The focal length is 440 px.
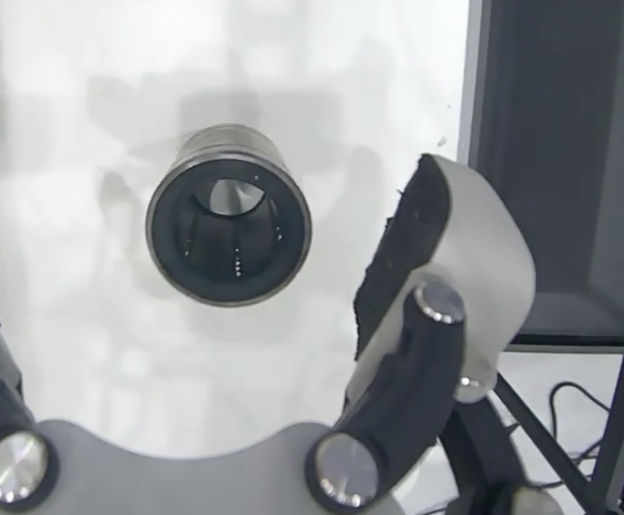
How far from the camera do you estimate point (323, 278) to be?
0.726ft

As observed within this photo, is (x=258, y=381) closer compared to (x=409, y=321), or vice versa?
(x=409, y=321)

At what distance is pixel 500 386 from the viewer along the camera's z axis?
2.509ft

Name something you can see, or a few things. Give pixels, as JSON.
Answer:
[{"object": "bearing", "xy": [229, 238]}]

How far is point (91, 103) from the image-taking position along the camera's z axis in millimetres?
169

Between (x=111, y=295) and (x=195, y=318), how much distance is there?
0.044 m

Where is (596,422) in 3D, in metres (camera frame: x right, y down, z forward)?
(0.574, 0.331, 1.076)

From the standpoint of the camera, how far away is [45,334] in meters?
0.213

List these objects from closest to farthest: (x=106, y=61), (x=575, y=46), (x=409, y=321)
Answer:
1. (x=409, y=321)
2. (x=106, y=61)
3. (x=575, y=46)

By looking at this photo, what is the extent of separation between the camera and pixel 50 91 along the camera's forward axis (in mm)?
164

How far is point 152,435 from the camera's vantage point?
0.246 m

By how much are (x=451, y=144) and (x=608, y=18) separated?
76.2 cm

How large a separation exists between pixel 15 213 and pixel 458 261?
194 mm

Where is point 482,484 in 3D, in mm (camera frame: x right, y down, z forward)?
(28, 38, 88)

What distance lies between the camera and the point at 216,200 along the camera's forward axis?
0.191m

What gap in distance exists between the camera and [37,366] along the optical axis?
0.723ft

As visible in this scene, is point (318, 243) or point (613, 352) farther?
point (613, 352)

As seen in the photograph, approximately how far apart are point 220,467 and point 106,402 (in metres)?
0.202
